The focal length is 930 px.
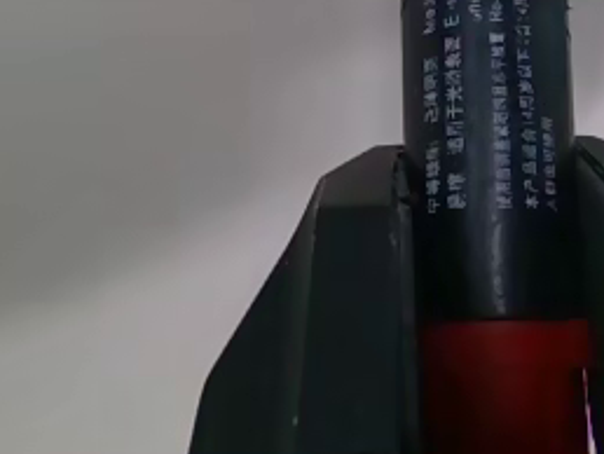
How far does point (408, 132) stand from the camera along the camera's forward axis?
9.3 centimetres

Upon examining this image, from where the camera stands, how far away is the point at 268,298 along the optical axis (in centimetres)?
7.5

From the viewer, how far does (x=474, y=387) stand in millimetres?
84

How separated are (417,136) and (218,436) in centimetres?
3.9

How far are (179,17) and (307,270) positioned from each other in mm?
82

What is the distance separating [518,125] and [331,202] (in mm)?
21

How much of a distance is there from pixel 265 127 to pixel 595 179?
0.073 meters

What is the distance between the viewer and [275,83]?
15.0cm

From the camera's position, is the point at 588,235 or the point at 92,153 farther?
the point at 92,153

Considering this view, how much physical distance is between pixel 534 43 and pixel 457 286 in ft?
0.083

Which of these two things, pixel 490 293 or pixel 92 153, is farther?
pixel 92 153

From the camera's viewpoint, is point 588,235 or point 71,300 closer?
point 588,235

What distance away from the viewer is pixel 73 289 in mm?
131

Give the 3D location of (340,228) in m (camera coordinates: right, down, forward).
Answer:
(0.003, 0.000, 0.078)

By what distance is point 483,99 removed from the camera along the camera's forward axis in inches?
3.46

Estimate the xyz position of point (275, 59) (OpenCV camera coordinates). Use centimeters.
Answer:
(-0.4, -2.8, 15.1)

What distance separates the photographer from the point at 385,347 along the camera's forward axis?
0.066 metres

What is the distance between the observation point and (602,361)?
0.081 m

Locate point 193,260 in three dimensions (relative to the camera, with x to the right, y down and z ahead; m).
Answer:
(-0.016, 0.005, 0.139)

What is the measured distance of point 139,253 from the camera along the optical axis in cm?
13.6

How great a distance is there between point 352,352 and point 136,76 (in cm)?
8.6
